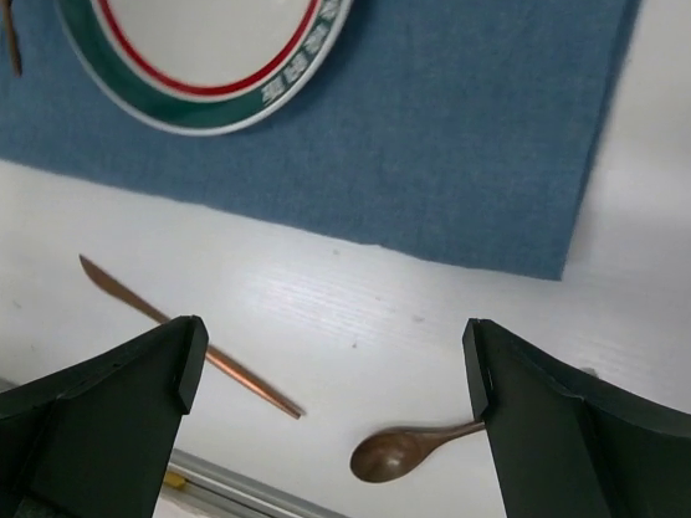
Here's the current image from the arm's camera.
Kindly provide the distance between point (653, 196) and point (18, 114).
(a) 41.5cm
(b) 22.9cm
-> a
dist point (680, 321) to point (676, 60)?
(a) 35.1cm
(b) 20.9cm
(c) 7.4cm
(d) 12.5cm
-> d
Let me know the depth of point (680, 321).
(a) 91.3cm
(b) 58.5cm
(c) 24.1cm
(d) 37.5cm
-> c
Find the distance between point (157, 8) and the camera.
(a) 15.2cm
(b) 29.4cm
-> b
Which object has the greater depth, point (653, 196) or point (42, 14)?
(a) point (42, 14)
(b) point (653, 196)
-> a
Estimate the camera's range to point (434, 337).
(a) 29.1cm
(b) 14.4cm
-> a
I want to know how far point (676, 60) is from the camera.
(a) 13.1cm
(b) 21.5cm
-> b
